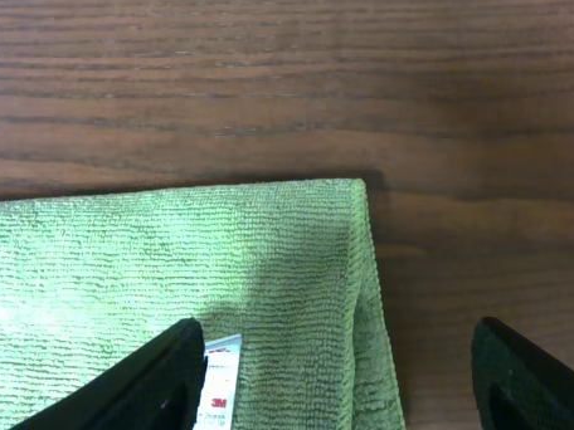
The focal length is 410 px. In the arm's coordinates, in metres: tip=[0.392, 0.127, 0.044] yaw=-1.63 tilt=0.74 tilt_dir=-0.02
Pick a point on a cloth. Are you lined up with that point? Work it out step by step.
Cloth: at (72, 273)
Going straight down, the gripper lands at: (334, 348)
Offset right in the image ≈ -0.085 m
Offset up in the image ≈ 0.021 m
Image right, in the arm's axes = (cos(yaw), sin(yaw)) = (cos(-1.63), sin(-1.63)) = (-0.059, -0.998)
Image up, in the arm's axes = (-sin(yaw), cos(yaw)) = (0.998, -0.059)
Move = offset right · image right + offset up · image up = -0.085 · (-0.059, -0.998) + 0.021 · (0.998, -0.059) = (0.026, 0.084) m
Target = tip + move = (0.392, 0.127) + (0.026, 0.084) = (0.418, 0.211) m
Distance to move = √(0.026² + 0.084²) = 0.088 m
Lined up (within 0.02 m)? 0.088 ≥ 0.02, so no
